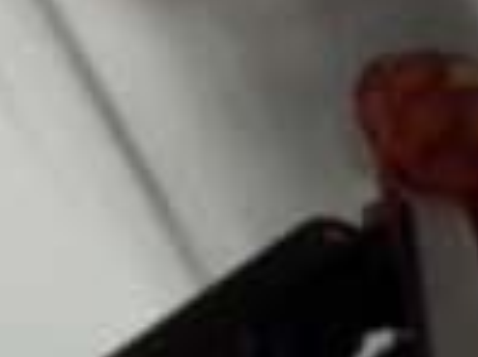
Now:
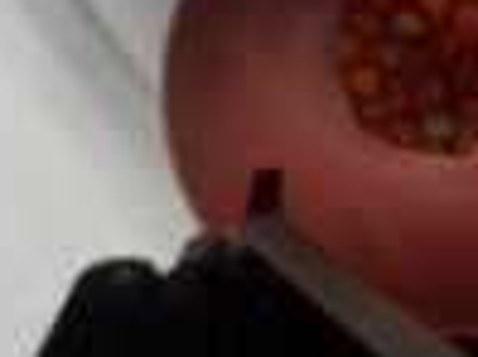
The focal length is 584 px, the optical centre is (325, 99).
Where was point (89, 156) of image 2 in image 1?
out of view
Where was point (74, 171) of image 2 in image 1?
out of view
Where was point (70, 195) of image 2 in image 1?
out of view
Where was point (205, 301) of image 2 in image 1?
on the gripper
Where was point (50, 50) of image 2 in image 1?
out of view
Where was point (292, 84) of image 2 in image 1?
out of view
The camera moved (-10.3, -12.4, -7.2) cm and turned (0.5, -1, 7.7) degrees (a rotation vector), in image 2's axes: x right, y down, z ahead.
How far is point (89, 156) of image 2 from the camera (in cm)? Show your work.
In image 1: out of view, so can't triangulate
Depth ~ 25.5 cm
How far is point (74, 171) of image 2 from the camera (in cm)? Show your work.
In image 1: out of view, so can't triangulate
Depth ~ 25.7 cm
